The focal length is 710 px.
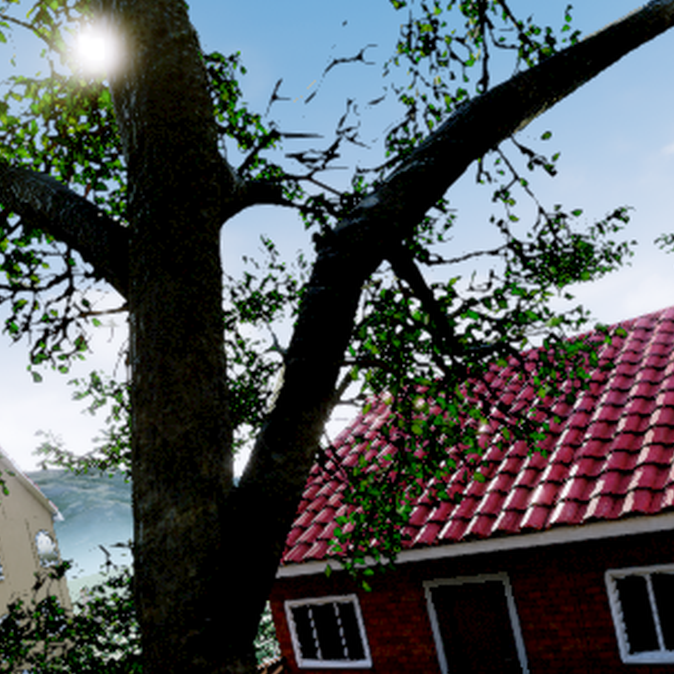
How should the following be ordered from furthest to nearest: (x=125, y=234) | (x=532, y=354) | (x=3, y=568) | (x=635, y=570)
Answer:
1. (x=3, y=568)
2. (x=532, y=354)
3. (x=635, y=570)
4. (x=125, y=234)

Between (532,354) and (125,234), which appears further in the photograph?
(532,354)

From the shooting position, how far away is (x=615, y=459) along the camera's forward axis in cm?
988

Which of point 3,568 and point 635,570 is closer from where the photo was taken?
point 635,570

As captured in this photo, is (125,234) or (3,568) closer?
(125,234)

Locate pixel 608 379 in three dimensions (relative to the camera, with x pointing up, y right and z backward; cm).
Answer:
(-75, 493, -1236)

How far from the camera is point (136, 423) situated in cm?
303

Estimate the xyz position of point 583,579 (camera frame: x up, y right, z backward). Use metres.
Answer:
(-3.58, 3.67, -9.71)

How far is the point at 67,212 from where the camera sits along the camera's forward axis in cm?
410

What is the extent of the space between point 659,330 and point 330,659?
8999mm

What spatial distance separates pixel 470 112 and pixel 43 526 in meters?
35.6

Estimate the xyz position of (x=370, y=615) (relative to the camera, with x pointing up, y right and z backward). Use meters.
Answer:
(-5.13, 0.61, -12.53)

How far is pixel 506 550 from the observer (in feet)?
34.9

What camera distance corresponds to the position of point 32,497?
3462 centimetres

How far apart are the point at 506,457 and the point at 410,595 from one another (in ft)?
9.75

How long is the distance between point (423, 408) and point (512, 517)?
5.02 meters

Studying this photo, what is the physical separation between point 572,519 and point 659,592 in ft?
5.39

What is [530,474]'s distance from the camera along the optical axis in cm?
1088

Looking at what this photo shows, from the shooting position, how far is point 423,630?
38.4ft

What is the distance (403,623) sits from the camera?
39.4 feet

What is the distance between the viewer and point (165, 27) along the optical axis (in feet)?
11.9

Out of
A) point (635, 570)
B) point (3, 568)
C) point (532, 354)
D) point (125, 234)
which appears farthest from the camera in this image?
point (3, 568)

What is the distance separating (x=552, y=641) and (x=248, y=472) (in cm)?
879
